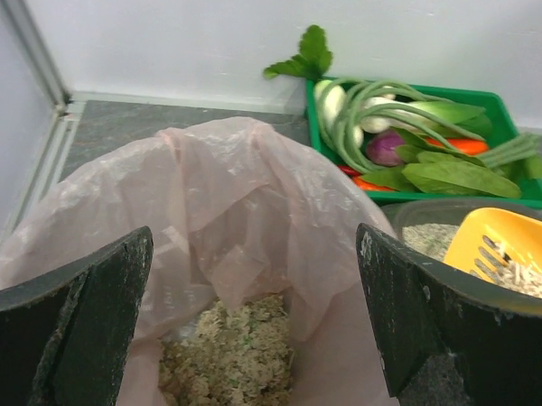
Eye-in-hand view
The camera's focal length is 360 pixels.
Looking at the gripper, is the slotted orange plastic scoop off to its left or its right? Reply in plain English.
To line up with the slotted orange plastic scoop, the gripper must shift right.

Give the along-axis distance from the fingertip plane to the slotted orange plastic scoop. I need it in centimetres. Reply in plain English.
The gripper's remaining advance to be level with the slotted orange plastic scoop is 2.3cm.

